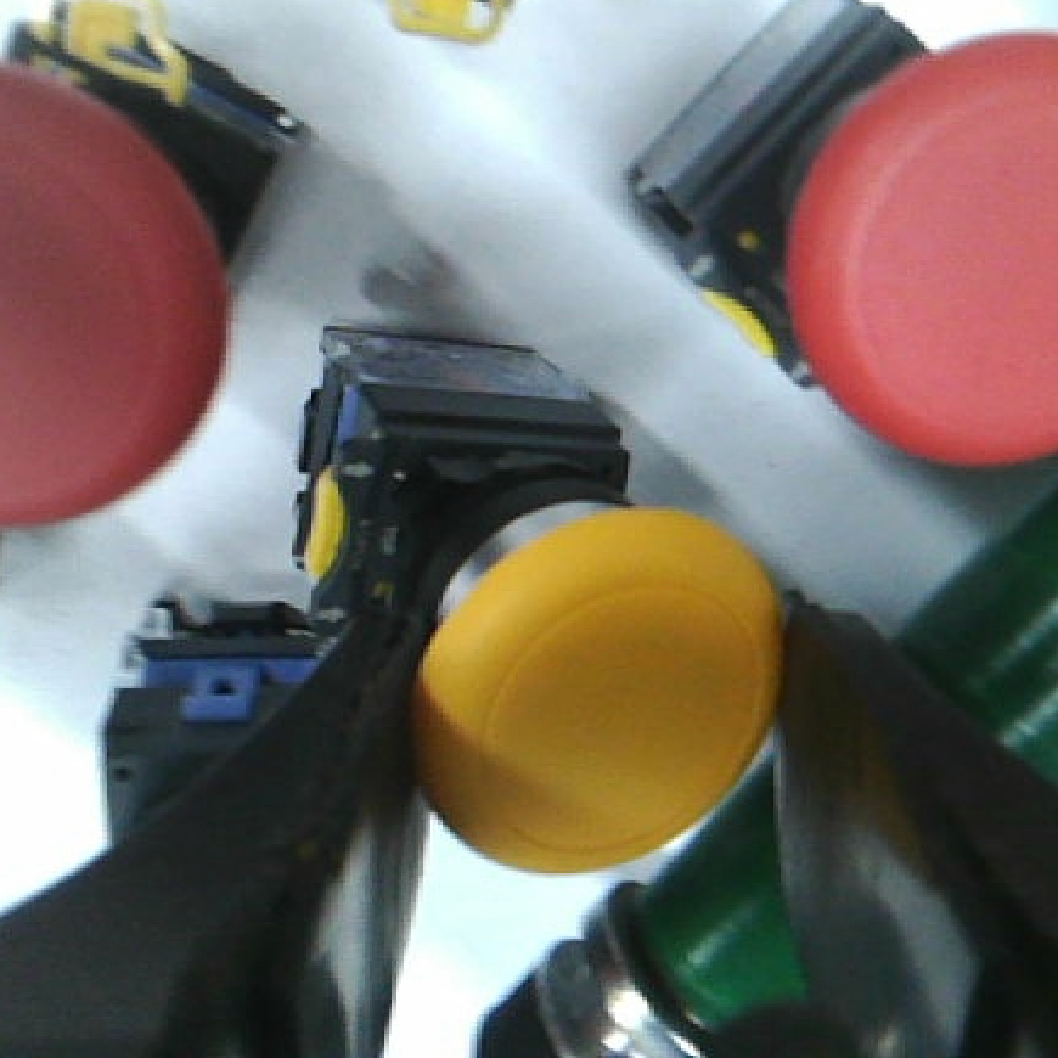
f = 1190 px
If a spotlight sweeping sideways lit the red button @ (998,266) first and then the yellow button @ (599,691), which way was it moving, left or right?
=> left
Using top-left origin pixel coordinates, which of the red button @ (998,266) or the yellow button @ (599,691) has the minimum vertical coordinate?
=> the red button
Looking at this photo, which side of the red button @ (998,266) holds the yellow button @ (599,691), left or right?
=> left
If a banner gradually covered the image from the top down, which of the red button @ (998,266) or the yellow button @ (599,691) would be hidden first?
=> the red button
